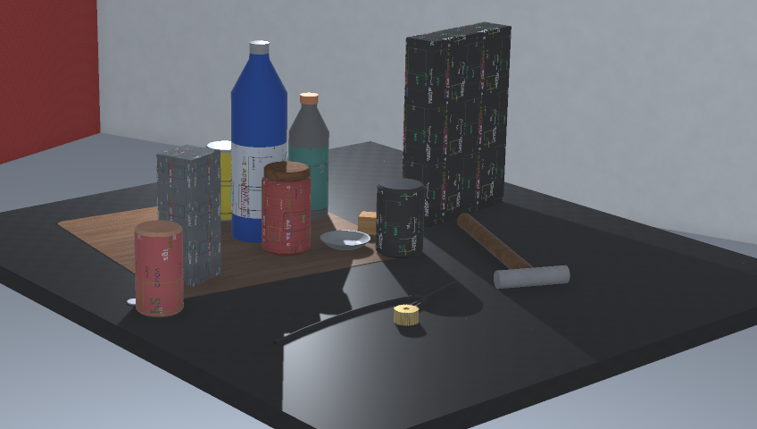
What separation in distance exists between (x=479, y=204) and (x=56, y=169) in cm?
395.0

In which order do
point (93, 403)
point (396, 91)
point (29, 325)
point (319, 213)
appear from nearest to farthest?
1. point (319, 213)
2. point (93, 403)
3. point (29, 325)
4. point (396, 91)

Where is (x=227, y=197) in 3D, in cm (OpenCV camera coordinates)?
(-24.7, -2.8, 265.4)

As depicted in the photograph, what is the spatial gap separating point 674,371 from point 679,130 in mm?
1413

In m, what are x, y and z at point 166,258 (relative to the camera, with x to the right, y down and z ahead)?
(-0.288, 0.060, 2.214)

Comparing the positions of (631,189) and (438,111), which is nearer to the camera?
(438,111)

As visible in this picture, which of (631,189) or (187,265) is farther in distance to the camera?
(631,189)

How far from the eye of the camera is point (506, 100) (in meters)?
2.767

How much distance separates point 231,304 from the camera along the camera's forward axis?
7.534ft

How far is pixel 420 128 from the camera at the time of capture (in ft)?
8.646

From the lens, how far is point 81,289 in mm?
2344

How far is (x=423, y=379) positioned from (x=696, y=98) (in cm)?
382.7

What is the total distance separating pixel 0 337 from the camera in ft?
15.376

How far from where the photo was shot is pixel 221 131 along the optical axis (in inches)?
264.12

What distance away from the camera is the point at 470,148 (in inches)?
106.85

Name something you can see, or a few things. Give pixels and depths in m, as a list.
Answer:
- bottle [255, 138]: 2.518 m
- can [400, 217]: 2.484 m

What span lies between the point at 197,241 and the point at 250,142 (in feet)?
0.773

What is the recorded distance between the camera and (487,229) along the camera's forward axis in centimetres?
266.7
